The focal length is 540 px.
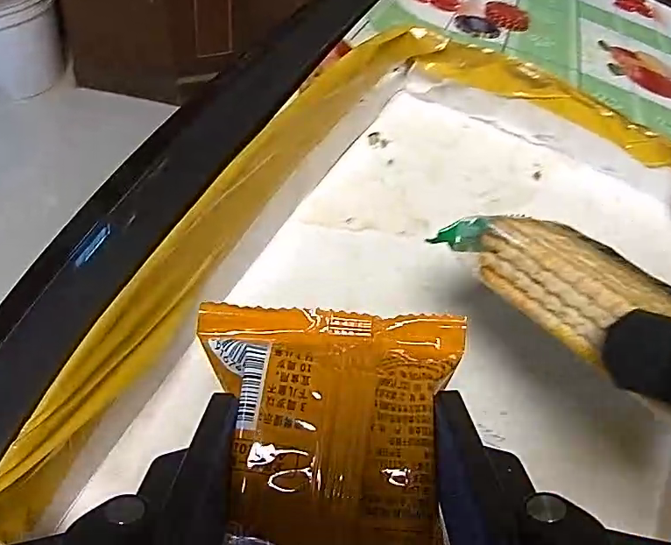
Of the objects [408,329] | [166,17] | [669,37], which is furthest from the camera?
[166,17]

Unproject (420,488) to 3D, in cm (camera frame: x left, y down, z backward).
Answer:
(-1.7, 4.4, -10.2)

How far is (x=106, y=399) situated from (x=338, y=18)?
303mm

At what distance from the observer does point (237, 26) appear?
1.433 m

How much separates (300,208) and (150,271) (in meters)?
0.093

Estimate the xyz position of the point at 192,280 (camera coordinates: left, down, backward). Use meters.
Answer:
(0.047, 0.003, -0.173)

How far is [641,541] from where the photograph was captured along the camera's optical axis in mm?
69

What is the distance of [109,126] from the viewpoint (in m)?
1.479

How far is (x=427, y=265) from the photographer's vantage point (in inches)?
8.65

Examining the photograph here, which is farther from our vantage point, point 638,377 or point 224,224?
point 224,224

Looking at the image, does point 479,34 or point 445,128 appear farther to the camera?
point 479,34

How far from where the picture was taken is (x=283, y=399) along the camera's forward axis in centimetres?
11.0

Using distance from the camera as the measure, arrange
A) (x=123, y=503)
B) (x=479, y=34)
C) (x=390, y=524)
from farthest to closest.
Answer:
(x=479, y=34), (x=390, y=524), (x=123, y=503)

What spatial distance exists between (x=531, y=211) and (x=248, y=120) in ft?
0.481

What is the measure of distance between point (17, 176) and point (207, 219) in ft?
4.794

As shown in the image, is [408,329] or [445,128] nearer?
[408,329]

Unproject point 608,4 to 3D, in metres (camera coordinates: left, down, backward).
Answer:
(-0.299, -0.292, -0.485)

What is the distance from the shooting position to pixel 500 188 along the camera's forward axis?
254 millimetres

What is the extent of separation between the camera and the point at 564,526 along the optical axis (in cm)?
7.0

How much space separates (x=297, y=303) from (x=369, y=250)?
0.041 m

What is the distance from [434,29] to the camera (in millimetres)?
369

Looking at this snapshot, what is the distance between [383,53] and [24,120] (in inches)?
65.05

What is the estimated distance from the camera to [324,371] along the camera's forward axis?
0.114 meters
